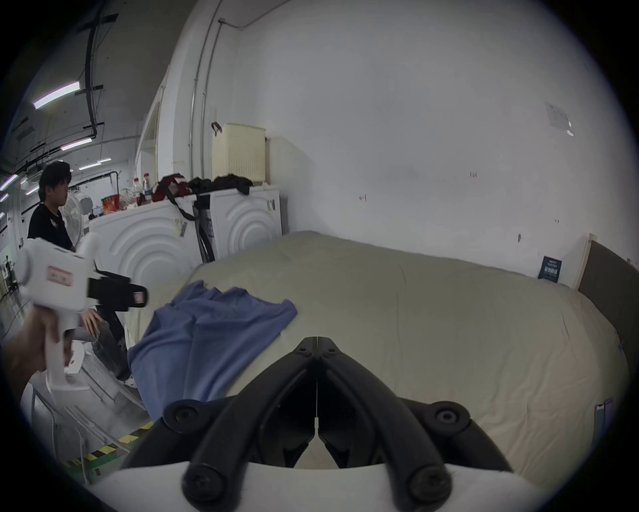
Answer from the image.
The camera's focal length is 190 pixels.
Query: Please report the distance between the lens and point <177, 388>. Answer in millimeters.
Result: The depth is 238mm.
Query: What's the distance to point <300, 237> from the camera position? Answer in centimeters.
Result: It's 118cm away.
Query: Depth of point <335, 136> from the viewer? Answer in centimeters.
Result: 106cm from the camera.
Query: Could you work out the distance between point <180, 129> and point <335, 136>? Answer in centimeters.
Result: I get 140cm.
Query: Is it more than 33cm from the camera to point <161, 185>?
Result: Yes.
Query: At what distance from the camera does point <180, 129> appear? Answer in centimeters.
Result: About 114cm from the camera.
